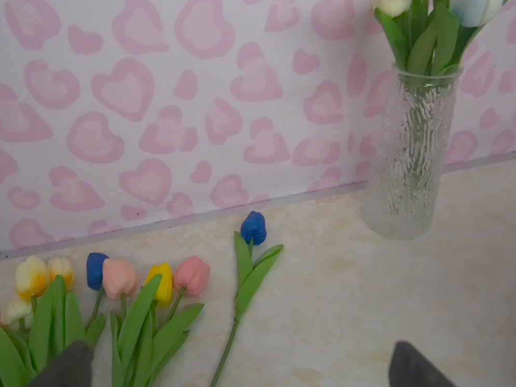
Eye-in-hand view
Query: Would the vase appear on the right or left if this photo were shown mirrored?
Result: Left.
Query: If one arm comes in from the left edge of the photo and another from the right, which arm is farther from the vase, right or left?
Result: Left.
